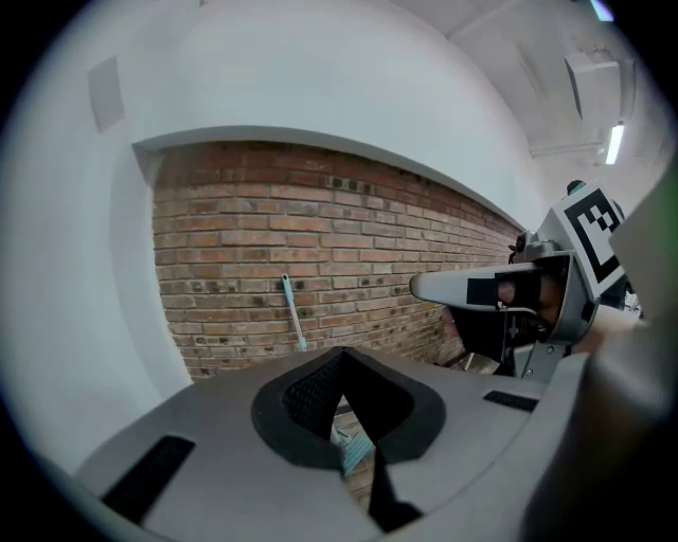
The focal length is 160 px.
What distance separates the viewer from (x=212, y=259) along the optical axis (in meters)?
0.480

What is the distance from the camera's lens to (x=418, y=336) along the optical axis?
36.17 inches

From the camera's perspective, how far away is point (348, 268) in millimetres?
663

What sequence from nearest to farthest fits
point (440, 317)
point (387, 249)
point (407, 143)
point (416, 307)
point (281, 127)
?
point (281, 127), point (407, 143), point (387, 249), point (416, 307), point (440, 317)

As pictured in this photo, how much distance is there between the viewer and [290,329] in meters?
0.626

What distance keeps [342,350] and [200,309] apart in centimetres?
66.8

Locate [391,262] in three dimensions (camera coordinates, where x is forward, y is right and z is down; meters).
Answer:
(0.733, 0.240, -0.037)

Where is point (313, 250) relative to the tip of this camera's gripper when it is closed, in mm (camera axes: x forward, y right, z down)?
(491, -113, -128)

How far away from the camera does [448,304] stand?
10.7 centimetres

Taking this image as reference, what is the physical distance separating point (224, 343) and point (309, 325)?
372 mm

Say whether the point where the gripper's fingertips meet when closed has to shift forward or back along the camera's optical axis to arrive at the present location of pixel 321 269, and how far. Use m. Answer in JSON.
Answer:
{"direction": "forward", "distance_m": 0.516}

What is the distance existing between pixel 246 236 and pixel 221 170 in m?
0.257

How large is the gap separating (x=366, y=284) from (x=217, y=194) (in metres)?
0.684

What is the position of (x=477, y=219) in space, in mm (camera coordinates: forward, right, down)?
(948, 1014, -374)

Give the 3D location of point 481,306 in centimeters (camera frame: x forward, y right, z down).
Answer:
(8.9, 9.8, 2.5)

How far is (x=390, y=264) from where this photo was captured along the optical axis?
73.4 centimetres

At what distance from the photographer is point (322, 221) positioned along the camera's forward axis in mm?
593

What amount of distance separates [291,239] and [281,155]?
32.0 cm

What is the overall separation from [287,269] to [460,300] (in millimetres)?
560

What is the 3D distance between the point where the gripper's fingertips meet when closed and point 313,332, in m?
0.610

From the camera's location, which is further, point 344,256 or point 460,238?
point 460,238

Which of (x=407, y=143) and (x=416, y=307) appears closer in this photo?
(x=407, y=143)

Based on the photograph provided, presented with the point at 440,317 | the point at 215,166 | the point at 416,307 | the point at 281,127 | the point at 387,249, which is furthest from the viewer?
the point at 440,317

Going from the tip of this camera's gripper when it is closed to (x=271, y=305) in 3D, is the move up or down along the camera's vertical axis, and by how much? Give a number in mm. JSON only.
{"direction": "down", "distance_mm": 84}

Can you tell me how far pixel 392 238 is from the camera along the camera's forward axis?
71.4cm

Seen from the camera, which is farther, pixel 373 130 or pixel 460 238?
pixel 460 238

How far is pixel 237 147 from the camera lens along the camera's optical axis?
0.430 meters
